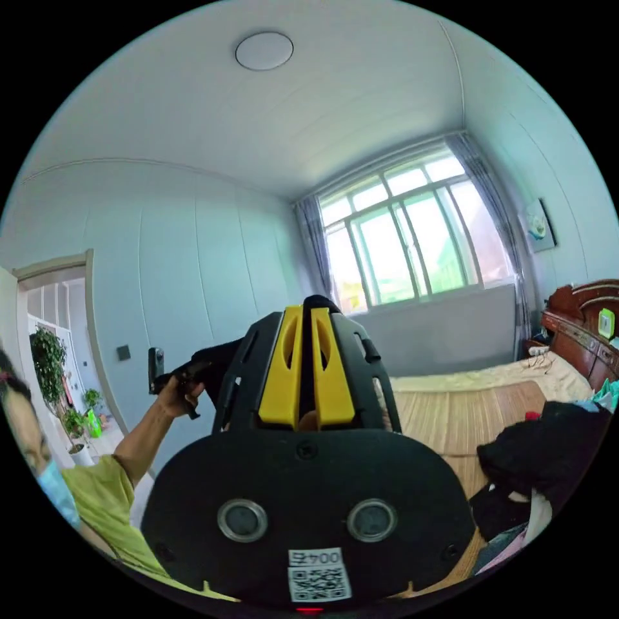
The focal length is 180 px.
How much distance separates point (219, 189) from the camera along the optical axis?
2.050m

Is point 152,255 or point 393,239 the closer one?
point 152,255

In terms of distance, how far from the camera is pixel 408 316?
7.580 feet

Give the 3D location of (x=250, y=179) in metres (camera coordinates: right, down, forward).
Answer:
(-0.977, -2.165, 2.317)

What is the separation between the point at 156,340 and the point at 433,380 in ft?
8.951

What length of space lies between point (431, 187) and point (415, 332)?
2.064m

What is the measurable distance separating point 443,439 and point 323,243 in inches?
119.11

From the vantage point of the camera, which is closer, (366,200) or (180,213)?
(180,213)

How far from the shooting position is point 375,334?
2625mm

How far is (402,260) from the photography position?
2.366 metres

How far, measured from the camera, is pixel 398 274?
95.93 inches

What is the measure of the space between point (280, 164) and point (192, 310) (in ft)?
7.689

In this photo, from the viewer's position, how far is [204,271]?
1.816 meters

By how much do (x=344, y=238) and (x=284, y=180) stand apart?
1420 mm

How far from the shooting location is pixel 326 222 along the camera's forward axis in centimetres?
299.6

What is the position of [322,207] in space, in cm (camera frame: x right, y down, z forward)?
(18.4, -198.8, 298.2)

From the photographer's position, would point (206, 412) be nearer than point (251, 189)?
Yes

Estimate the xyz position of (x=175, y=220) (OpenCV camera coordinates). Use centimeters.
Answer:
(-159.3, -111.9, 159.4)

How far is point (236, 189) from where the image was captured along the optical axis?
227.9cm

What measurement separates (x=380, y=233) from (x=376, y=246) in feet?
0.697

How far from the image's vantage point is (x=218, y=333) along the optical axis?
1.838m
